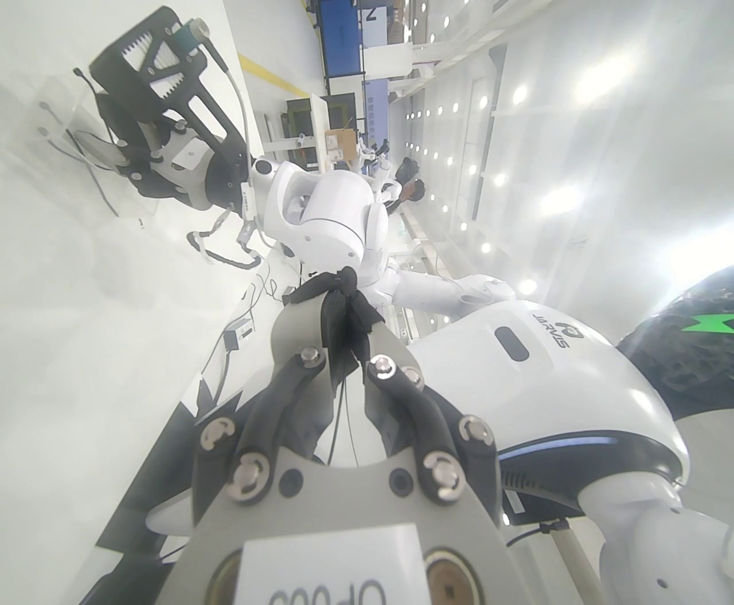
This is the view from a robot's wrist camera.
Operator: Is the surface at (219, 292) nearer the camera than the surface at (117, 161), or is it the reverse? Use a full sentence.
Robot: When the surface at (219, 292) and the surface at (117, 161) are compared by distance to the camera, the closer is the surface at (117, 161).
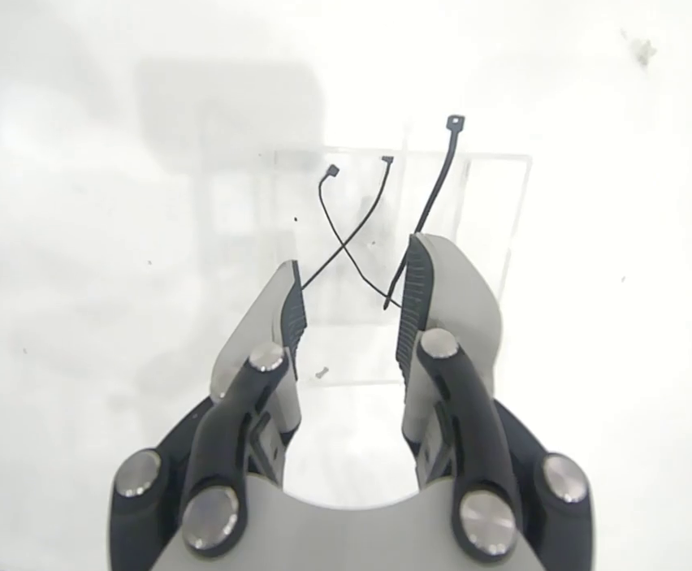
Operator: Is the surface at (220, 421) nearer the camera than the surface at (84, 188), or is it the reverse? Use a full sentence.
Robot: When the surface at (220, 421) and the surface at (84, 188) are compared by distance to the camera, the closer is the surface at (220, 421).
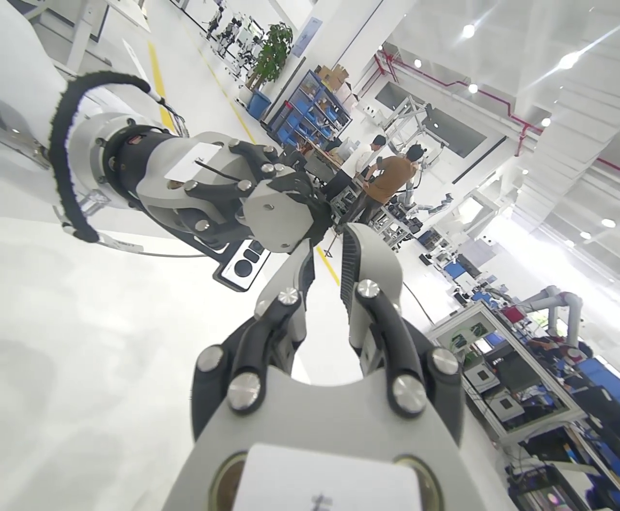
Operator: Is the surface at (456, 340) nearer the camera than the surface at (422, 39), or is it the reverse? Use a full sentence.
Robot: When the surface at (456, 340) and the surface at (422, 39) are compared by distance to the camera, the closer is the surface at (456, 340).
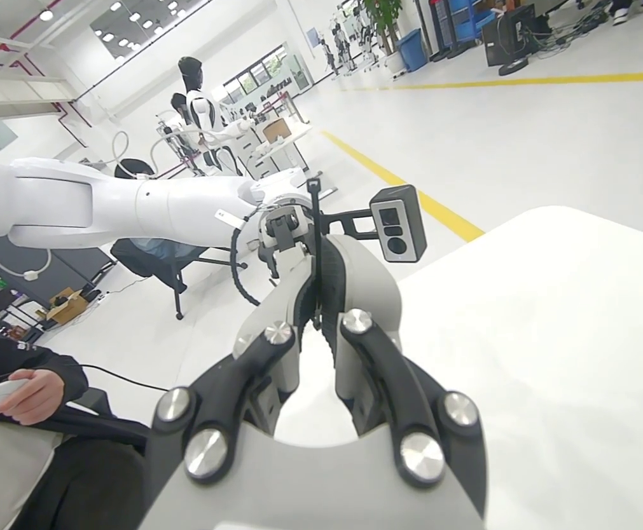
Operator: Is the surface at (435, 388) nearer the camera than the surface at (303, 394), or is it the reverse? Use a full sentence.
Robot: When the surface at (435, 388) and the surface at (303, 394) are compared by distance to the camera, the closer is the surface at (435, 388).
